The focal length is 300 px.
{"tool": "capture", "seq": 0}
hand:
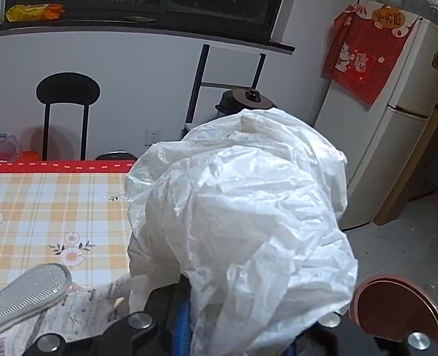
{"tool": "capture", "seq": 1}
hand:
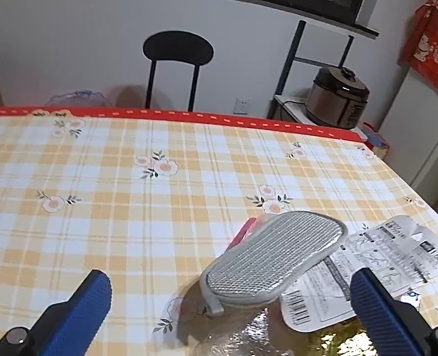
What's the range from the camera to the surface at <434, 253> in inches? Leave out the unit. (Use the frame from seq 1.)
8.6
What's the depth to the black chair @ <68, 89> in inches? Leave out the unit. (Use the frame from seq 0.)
37.2
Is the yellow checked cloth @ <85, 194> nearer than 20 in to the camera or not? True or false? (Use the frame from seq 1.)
true
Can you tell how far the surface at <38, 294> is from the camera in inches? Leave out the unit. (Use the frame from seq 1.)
10.2
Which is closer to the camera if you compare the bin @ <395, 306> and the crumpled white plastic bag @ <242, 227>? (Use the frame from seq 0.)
crumpled white plastic bag
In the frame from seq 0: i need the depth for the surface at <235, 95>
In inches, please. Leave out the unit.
51.8
